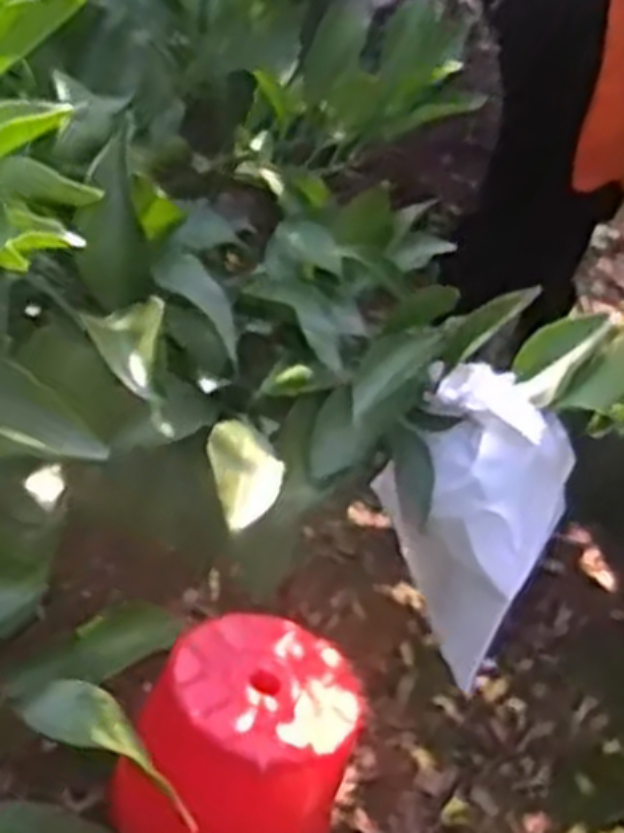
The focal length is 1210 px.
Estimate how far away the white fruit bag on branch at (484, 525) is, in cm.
59.9
